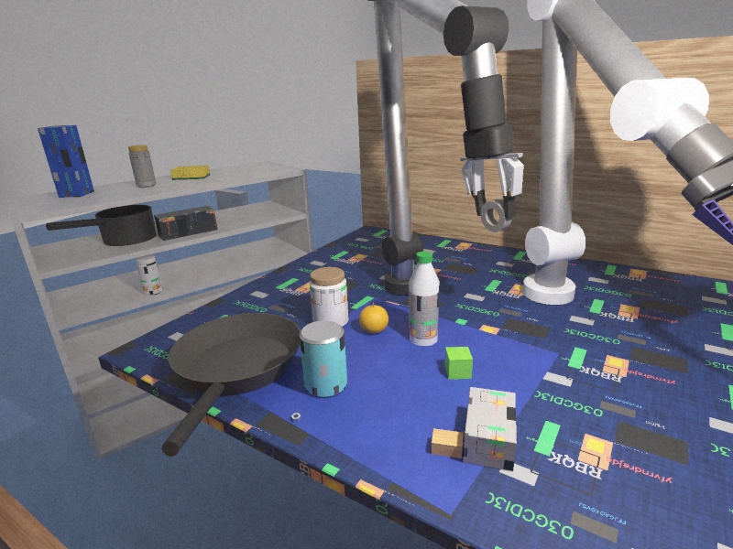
Find which of the block near column 447, row 443 and the cube near column 458, row 362 lies farther from the camera. The cube
What's the length of the vector from the surface at column 218, row 310 to the surface at column 241, row 384? Report lengths in meters. 0.361 m
What's the camera depth reading for the surface at column 491, row 181? Report lengths in meters. 1.356 m
